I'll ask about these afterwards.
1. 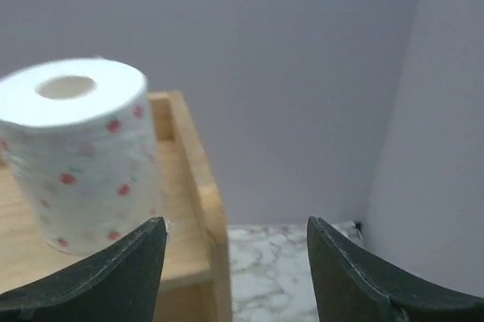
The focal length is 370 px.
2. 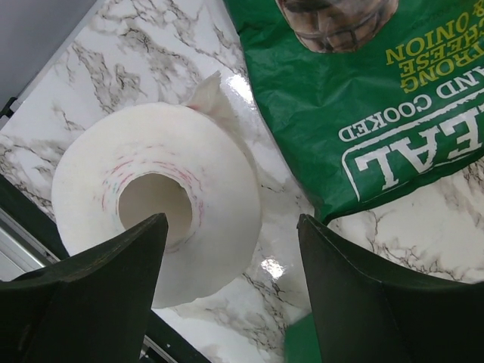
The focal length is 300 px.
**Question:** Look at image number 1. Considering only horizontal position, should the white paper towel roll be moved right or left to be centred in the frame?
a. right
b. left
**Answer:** a

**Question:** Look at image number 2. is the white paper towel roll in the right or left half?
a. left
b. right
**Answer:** a

